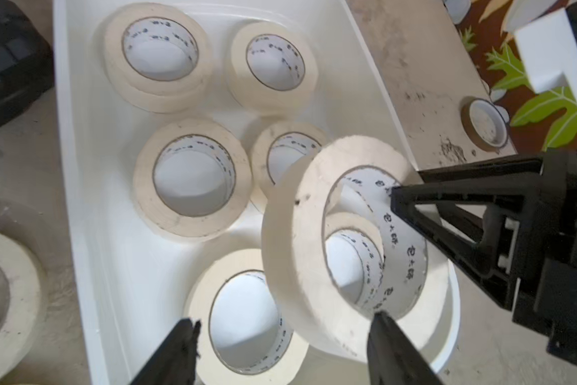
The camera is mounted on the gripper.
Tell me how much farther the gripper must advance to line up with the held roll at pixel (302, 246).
6.5 cm
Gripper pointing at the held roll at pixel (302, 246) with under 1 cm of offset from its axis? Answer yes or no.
No
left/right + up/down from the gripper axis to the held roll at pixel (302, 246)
0.6 cm right, 2.8 cm down
